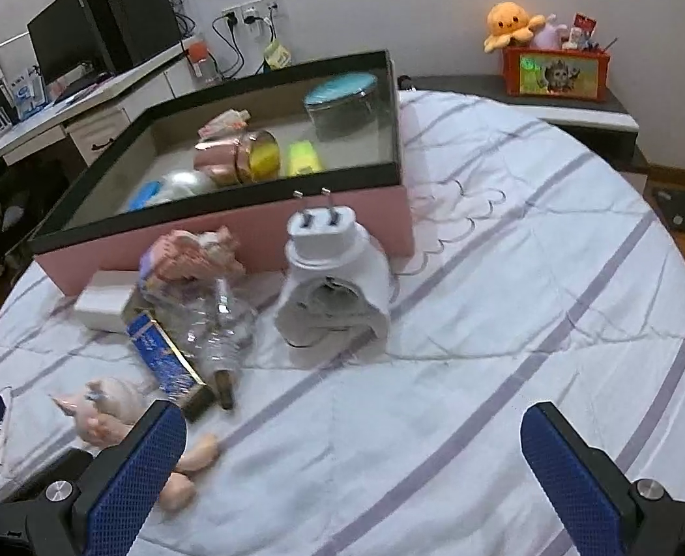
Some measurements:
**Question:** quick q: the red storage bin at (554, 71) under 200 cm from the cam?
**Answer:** Yes

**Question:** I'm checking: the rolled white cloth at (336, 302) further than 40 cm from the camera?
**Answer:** No

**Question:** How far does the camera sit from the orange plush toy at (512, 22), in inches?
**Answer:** It's 35.9 in away.

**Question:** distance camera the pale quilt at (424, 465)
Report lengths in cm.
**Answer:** Approximately 13.8 cm.

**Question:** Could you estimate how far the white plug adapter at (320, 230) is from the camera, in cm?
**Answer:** Maybe 17.0 cm.

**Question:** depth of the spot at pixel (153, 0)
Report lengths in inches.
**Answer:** Roughly 41.9 in from the viewpoint.

